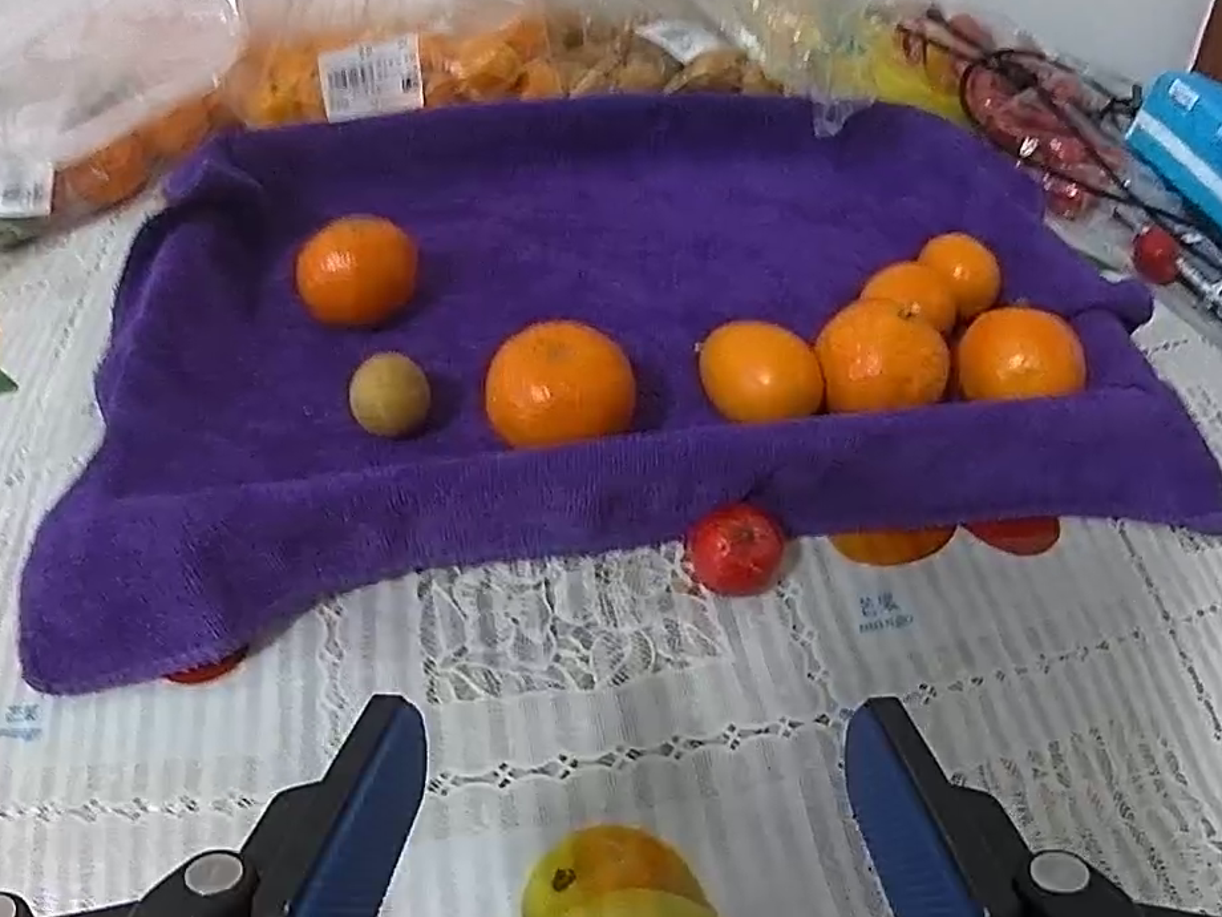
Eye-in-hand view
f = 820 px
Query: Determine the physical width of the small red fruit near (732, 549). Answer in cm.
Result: 2.5 cm wide.
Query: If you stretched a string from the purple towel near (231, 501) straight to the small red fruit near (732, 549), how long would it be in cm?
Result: That's roughly 12.5 cm.
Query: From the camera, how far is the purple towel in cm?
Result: About 18.0 cm.
